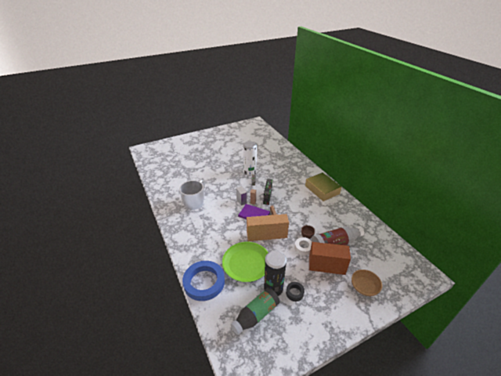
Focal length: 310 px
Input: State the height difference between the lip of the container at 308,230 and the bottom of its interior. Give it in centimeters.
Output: 1.7 centimetres.
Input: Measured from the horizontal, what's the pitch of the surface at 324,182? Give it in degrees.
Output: 0°.
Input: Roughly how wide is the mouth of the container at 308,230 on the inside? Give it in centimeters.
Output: 3.9 centimetres.
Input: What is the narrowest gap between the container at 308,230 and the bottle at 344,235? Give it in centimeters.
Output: 1.7 centimetres.
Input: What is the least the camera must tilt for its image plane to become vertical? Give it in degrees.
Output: 39°.
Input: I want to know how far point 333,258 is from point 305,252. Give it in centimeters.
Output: 10.5 centimetres.
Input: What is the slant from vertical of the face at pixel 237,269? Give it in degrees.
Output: 90°.
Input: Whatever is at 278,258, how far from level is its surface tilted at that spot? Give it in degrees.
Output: 0°.
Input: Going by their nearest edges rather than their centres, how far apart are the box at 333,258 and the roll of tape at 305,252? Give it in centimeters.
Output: 1.1 centimetres.
